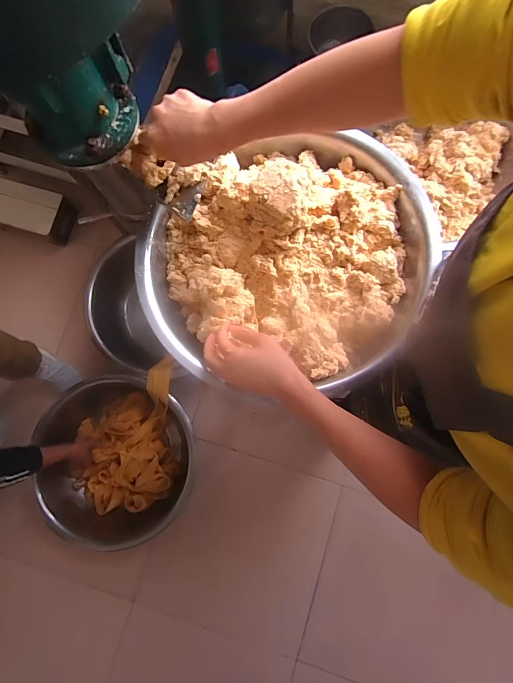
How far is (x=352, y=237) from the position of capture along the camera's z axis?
0.542 meters

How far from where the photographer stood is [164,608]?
1225 millimetres

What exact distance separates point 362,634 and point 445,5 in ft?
5.877

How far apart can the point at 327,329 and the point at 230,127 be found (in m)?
0.286

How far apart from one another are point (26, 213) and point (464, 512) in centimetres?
160.0

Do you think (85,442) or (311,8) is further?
(85,442)

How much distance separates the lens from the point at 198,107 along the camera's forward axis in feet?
1.281

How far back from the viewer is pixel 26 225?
4.340 ft

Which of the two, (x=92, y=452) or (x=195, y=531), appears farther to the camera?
(x=195, y=531)

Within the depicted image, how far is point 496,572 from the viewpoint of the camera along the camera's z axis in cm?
23.7

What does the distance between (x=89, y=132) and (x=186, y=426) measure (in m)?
0.938

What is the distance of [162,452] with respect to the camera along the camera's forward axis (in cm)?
126.3

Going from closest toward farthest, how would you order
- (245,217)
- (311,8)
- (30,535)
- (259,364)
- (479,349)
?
(479,349)
(259,364)
(245,217)
(311,8)
(30,535)

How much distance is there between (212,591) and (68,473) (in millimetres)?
730

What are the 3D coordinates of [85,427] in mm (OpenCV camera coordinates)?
(-616, 311, 1249)

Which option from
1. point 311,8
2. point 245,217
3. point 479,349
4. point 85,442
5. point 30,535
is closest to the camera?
point 479,349

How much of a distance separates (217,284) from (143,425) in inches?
34.63

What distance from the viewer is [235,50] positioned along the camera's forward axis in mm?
869

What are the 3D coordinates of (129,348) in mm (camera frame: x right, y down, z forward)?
(-449, 23, 1228)

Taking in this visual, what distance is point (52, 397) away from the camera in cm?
140.0

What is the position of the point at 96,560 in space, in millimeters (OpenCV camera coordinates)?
(-587, 800, 1267)

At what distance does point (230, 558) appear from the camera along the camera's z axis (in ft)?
4.953
